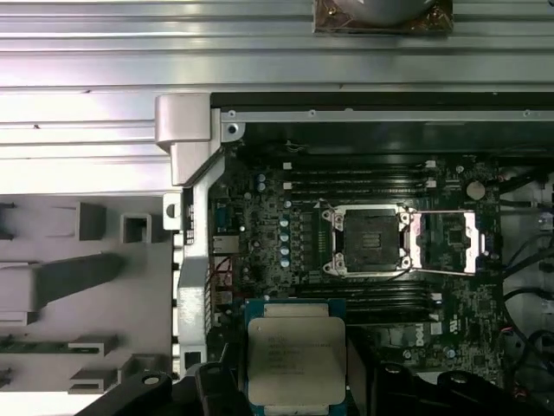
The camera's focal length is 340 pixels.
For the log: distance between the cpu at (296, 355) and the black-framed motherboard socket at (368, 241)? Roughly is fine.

approx. 0.23 meters

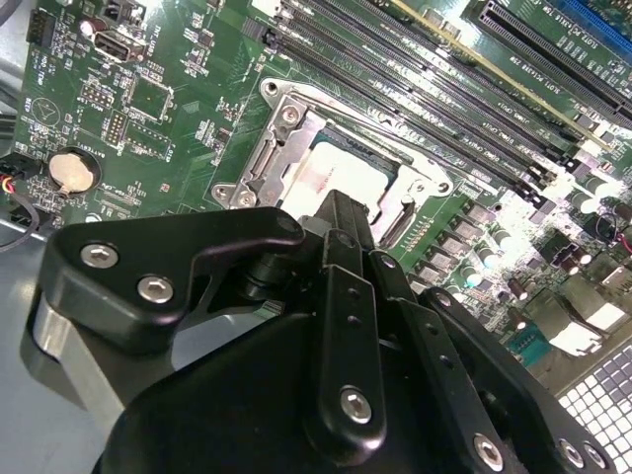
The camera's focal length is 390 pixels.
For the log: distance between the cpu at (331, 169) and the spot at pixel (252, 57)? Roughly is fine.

approx. 0.06 meters

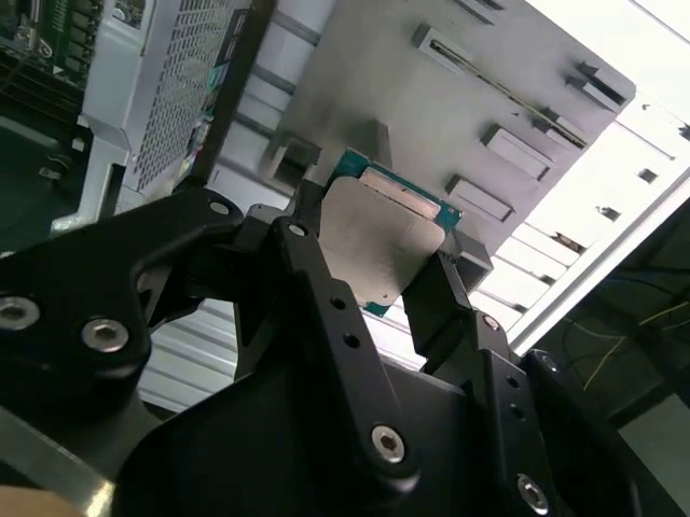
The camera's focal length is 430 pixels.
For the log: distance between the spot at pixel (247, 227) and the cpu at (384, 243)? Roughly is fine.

approx. 0.05 meters

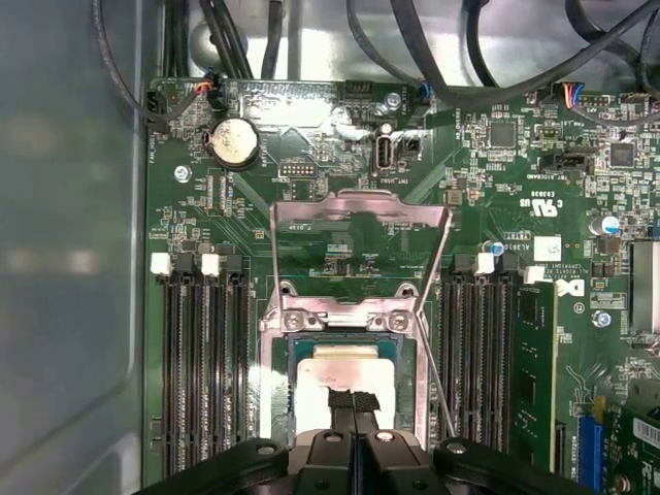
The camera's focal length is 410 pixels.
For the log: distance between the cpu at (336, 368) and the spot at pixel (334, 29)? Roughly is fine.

approx. 0.16 meters

